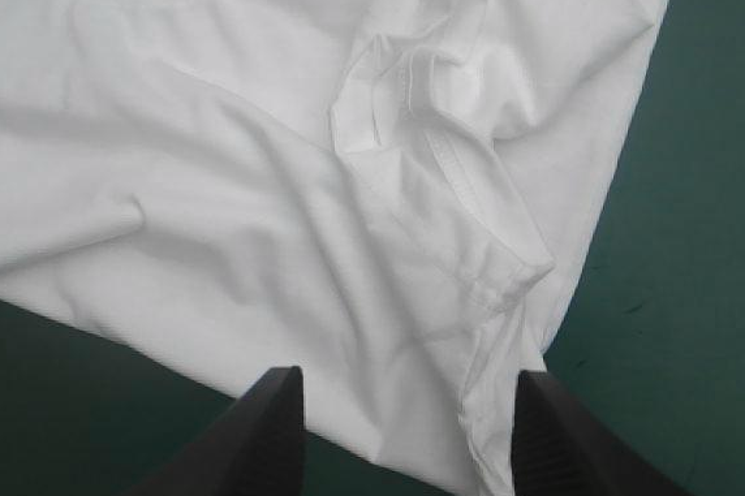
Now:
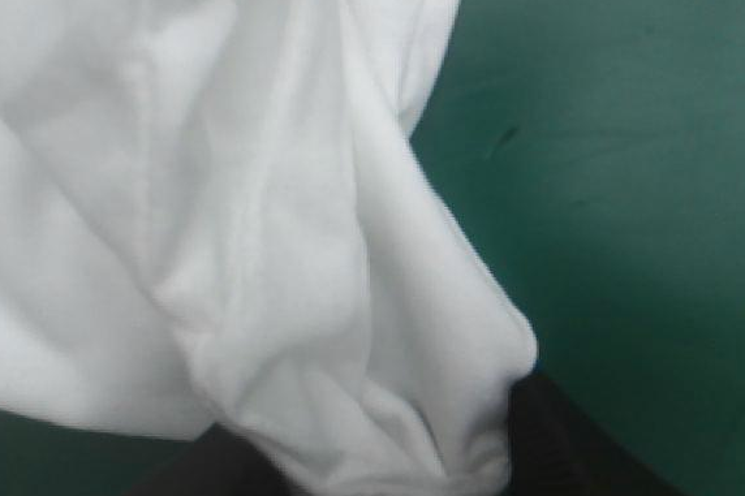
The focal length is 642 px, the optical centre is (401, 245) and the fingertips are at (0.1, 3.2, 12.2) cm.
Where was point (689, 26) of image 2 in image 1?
[654, 332]
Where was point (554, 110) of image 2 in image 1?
[599, 356]
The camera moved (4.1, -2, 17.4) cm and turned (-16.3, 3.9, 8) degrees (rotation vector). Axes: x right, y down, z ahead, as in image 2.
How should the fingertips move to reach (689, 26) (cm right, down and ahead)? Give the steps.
Match in image 1: (654, 332)
Lens distortion: small
Without the rotation = (654, 332) rotated by (16.3, -3.9, -8) degrees = (604, 116)
Shift in y = 116 − 26 = 90 px
Pixels from centre = 116 − 245 = -129 px
Depth = (focal length × move down − pixels from centre × move ahead) ÷ shift = (642 × (-2) − (-129) × 17.4) ÷ 90 = (-1284 − (-2244.6)) ÷ 90 = 960.6 ÷ 90 = 10.7 cm
Right of the camera = (x − centre x) × depth ÷ focal length = (689 − 401) × 10.7 ÷ 642 = 4.8 cm
Down from the camera = (y − centre y) × depth ÷ focal length = (26 − 245) × 10.7 ÷ 642 = -3.6 cm
From the fingertips = (right, down, depth) − fingertips = (4.8, -3.6, 10.7) − (0.1, 3.2, 12.2) = (4.7, -6.8, -1.5) cm
Would the fingertips close on that exact spot? no
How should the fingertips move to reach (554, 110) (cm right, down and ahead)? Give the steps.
Match in image 1: (599, 356)
Lens distortion: small
Without the rotation = (599, 356) rotated by (16.3, -3.9, -8) degrees = (552, 147)
Shift in y = 147 − 110 = 37 px
Pixels from centre = 147 − 245 = -98 px
Depth = (focal length × move down − pixels from centre × move ahead) ÷ shift = (642 × (-2) − (-98) × 17.4) ÷ 37 = (-1284 − (-1705.2)) ÷ 37 = 421.2 ÷ 37 = 11.4 cm
Right of the camera = (x − centre x) × depth ÷ focal length = (554 − 401) × 11.4 ÷ 642 = 2.7 cm
Down from the camera = (y − centre y) × depth ÷ focal length = (110 − 245) × 11.4 ÷ 642 = -2.4 cm
From the fingertips = (right, down, depth) − fingertips = (2.7, -2.4, 11.4) − (0.1, 3.2, 12.2) = (2.6, -5.6, -0.8) cm
Would the fingertips close on that exact spot? no
